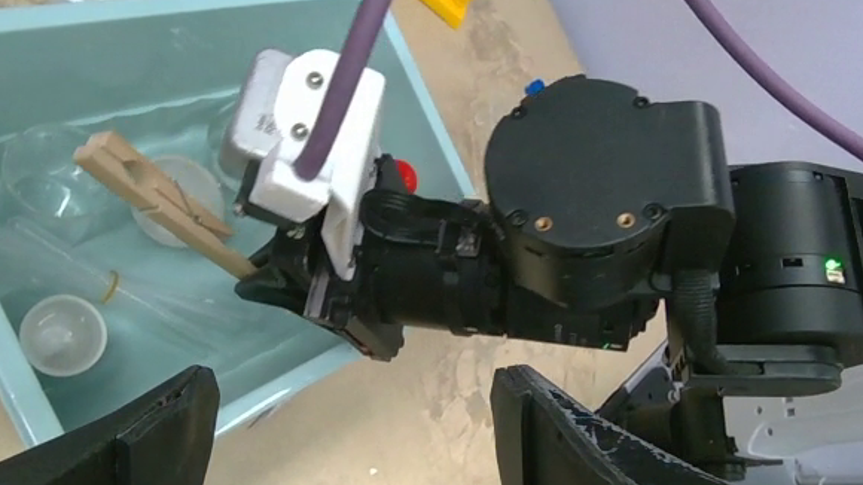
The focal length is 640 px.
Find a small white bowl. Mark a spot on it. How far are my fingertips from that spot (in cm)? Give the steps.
Where the fingertips would meet: at (362, 381), depth ~ 14.8 cm
Small white bowl: at (64, 325), depth ~ 36.2 cm
Forward = object depth - fingertip depth = 36.2 - 14.8 = 21.4 cm
Right of the fingertips ~ -18.1 cm
Down from the fingertips ~ 0.5 cm
Total distance = sqrt(forward**2 + right**2 + down**2) = sqrt(21.4**2 + (-18.1)**2 + 0.5**2) = 28.0 cm
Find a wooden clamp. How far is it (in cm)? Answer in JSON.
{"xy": [130, 176], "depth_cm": 27.7}
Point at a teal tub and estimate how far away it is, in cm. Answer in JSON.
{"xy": [130, 66], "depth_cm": 35.8}
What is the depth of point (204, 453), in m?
0.136
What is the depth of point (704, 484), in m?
0.081
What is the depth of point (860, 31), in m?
0.639
